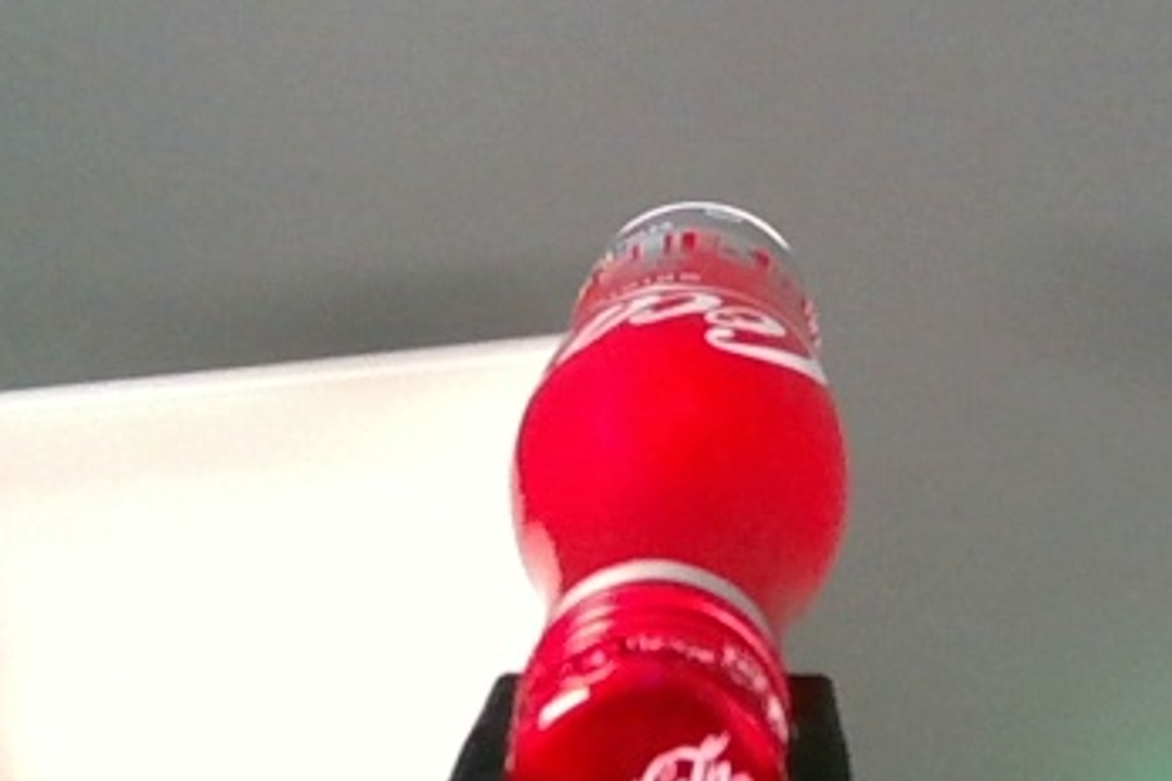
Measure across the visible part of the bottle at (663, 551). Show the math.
Physical size ≈ 3.8 cm
Endpoints: (522, 550), (835, 553)
Size in pixels = √((835 - 522)² + (553 - 550)²) = 313 px
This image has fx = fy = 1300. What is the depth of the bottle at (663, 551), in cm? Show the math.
Depth = focal length · physical size / size in pixels = 1300 · 3.8 / 313 = 15.8 cm
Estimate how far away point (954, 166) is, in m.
0.505
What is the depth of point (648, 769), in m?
0.119
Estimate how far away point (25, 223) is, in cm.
54.0
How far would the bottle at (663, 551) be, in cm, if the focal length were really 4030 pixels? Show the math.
Depth = focal length · physical size / size in pixels = 4030 · 3.8 / 313 = 48.9 cm
